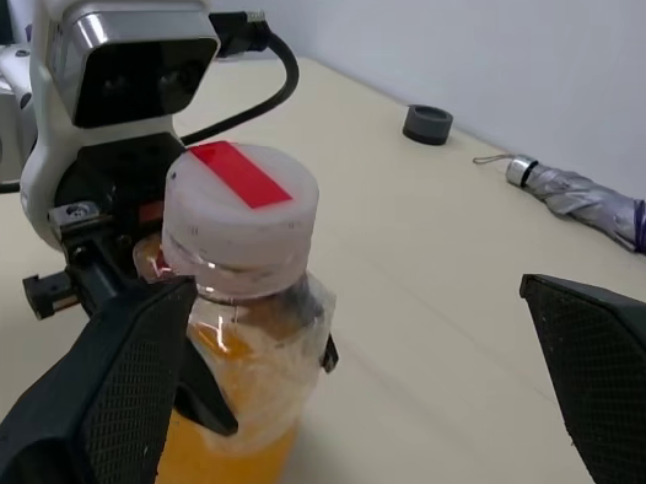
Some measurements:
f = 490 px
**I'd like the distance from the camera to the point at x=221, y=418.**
0.141 meters.

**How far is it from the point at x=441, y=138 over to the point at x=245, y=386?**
0.595 meters.

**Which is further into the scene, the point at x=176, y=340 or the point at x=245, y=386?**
The point at x=245, y=386.

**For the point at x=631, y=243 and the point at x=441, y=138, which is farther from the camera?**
The point at x=441, y=138.

